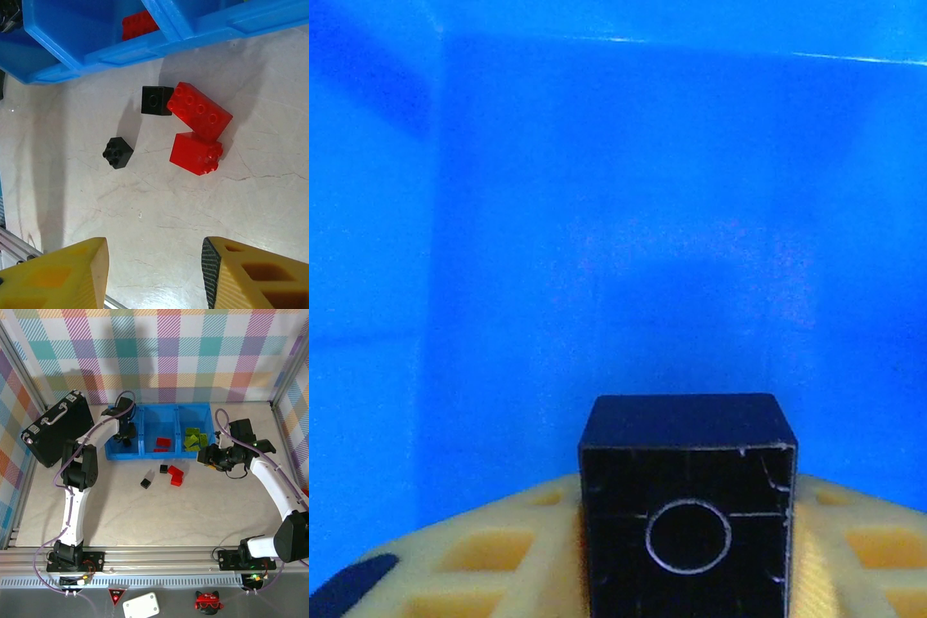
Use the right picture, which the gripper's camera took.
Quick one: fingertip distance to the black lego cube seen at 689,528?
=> 1.6 cm
